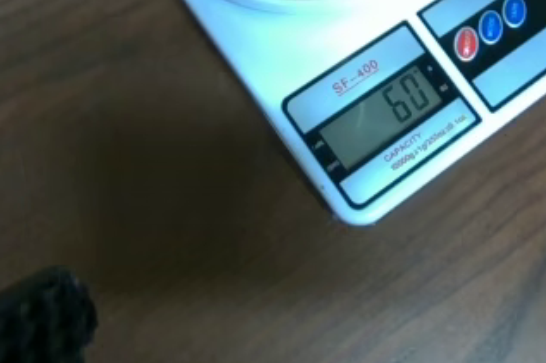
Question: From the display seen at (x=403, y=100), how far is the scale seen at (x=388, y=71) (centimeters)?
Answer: 1.4 centimetres.

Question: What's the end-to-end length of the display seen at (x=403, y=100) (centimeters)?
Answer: 5.1 centimetres.

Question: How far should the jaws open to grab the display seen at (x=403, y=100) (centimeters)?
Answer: 2.0 centimetres.

